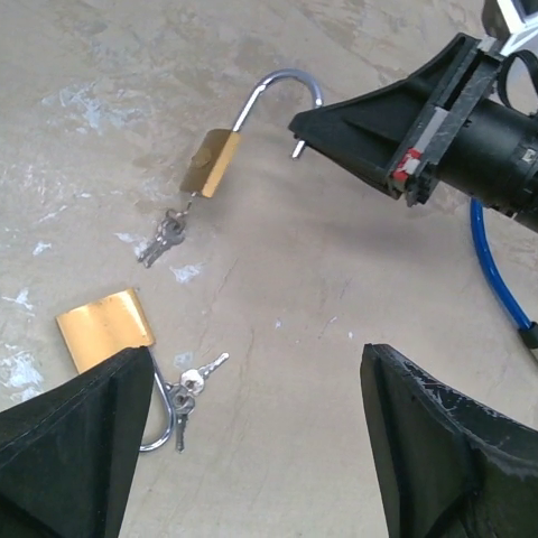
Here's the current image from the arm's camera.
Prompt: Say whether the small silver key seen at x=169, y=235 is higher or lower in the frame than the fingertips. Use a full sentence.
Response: The small silver key seen at x=169, y=235 is higher in the frame.

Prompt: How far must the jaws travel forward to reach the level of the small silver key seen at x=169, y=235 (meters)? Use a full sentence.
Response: Measured along the approach axis, the fingertips are short of the small silver key seen at x=169, y=235 by 0.201 meters.

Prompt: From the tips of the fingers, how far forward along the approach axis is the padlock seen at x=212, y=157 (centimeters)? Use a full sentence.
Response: The gripper's remaining advance to be level with the padlock seen at x=212, y=157 is 22.2 centimeters.

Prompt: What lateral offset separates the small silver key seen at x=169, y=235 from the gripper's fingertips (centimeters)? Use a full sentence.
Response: Compared with the fingertips, the small silver key seen at x=169, y=235 sits off to the side by 8.3 centimeters to the left.

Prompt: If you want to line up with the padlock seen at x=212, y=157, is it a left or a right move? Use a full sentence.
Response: Relative to my fingers, the padlock seen at x=212, y=157 is on my left.

